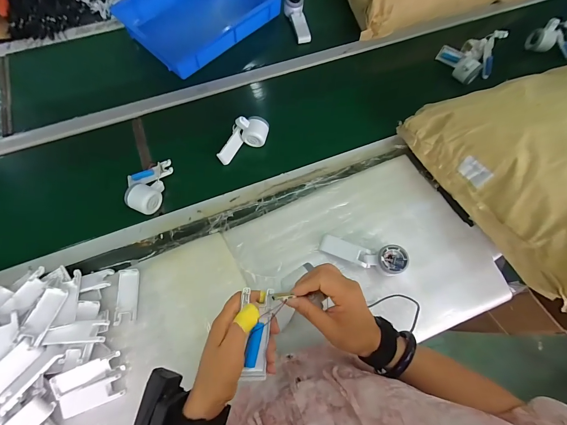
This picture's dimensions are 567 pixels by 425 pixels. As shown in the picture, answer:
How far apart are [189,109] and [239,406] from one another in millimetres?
673

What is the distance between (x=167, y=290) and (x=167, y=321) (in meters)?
0.06

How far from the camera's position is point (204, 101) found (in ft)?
2.41

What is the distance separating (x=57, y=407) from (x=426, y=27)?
1268 mm

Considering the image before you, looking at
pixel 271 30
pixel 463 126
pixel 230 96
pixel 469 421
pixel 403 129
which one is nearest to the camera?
pixel 469 421

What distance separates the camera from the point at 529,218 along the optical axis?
18.66 inches

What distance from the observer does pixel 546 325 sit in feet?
2.52

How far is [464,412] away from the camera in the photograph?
0.22m

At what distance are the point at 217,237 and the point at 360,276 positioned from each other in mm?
317

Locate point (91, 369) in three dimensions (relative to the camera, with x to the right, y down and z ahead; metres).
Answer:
(-0.341, 0.279, 0.486)

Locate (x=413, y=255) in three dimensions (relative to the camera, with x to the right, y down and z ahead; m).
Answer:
(0.282, 0.093, 0.593)

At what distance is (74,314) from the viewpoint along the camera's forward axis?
1.657ft

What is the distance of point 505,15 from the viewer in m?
0.96

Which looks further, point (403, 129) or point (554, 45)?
point (554, 45)

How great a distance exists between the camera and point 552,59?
2.664 feet

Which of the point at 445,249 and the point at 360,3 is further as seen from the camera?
the point at 360,3

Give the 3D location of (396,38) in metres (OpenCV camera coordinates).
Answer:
(0.339, -0.522, 0.819)

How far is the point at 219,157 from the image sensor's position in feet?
2.15

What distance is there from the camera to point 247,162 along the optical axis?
705mm

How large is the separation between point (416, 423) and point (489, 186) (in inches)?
17.89

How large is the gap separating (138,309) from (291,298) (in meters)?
0.37

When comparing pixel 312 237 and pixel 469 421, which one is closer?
pixel 469 421

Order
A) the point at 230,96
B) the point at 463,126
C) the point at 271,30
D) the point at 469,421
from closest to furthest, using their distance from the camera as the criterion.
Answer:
the point at 469,421
the point at 463,126
the point at 230,96
the point at 271,30
